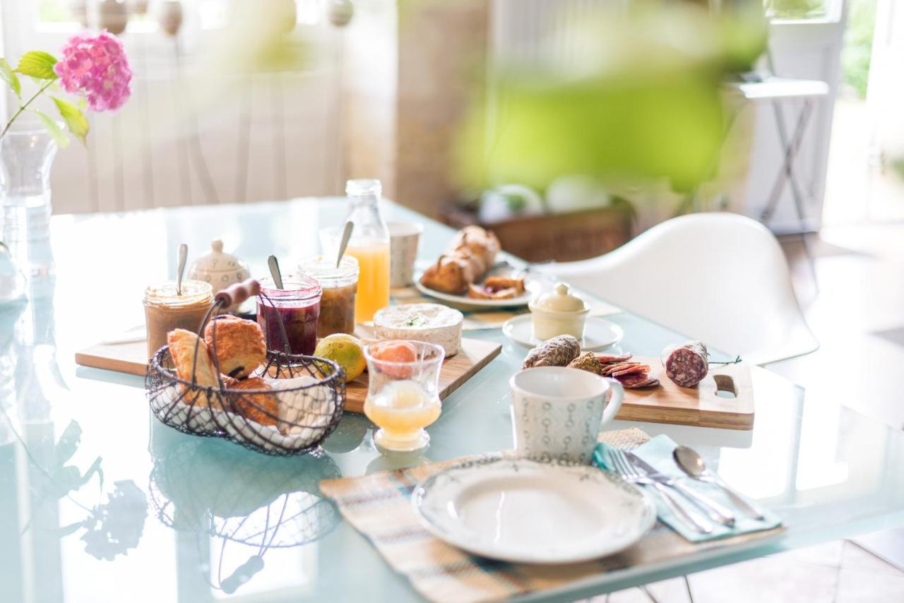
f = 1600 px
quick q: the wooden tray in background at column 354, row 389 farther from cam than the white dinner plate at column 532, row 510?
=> Yep.
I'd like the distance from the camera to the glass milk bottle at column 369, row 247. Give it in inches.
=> It's roughly 87.9 inches from the lens.
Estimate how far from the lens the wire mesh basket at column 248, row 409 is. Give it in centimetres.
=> I'd estimate 168.0 centimetres.
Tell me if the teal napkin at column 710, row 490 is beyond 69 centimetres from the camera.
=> Yep.
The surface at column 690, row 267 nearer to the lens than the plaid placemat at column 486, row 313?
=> Nope.
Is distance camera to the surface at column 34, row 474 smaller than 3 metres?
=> Yep.
